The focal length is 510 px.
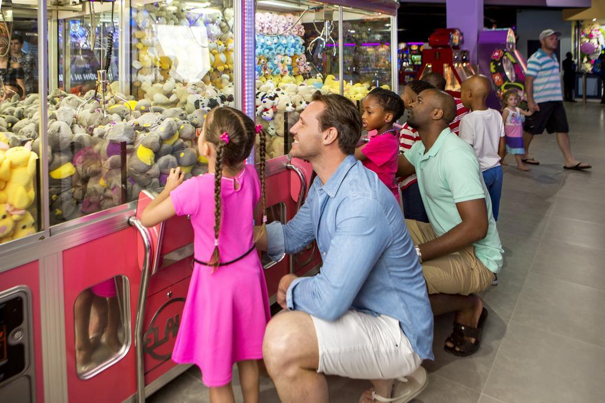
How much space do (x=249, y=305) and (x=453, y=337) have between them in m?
1.06

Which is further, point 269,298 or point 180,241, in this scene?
point 269,298

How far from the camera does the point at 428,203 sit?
241 cm

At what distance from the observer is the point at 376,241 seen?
1.44m

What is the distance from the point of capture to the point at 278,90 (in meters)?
2.73

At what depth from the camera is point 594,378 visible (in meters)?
2.07

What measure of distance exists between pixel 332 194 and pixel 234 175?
335 millimetres

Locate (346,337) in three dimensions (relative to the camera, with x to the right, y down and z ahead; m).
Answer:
(0.13, 0.40, 1.49)

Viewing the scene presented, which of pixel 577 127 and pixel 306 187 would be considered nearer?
pixel 306 187

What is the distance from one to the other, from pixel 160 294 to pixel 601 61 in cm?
1749

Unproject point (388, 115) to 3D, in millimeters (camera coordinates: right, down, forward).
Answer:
(445, -446, 2664)

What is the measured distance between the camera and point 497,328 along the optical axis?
2469 millimetres

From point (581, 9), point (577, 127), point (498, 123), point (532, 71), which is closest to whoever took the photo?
point (498, 123)

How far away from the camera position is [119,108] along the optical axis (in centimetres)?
210

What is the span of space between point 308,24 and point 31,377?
7.67ft

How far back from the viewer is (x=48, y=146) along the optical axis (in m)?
1.51

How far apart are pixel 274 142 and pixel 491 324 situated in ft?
4.56

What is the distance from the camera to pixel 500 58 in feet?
24.6

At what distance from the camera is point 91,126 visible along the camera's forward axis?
1.88 m

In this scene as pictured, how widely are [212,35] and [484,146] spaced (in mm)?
1814

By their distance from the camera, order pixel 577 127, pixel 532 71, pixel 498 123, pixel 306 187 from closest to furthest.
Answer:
pixel 306 187 → pixel 498 123 → pixel 532 71 → pixel 577 127

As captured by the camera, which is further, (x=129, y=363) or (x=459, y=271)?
(x=459, y=271)

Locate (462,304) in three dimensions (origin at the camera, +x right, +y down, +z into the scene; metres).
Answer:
(0.70, 0.45, 2.24)
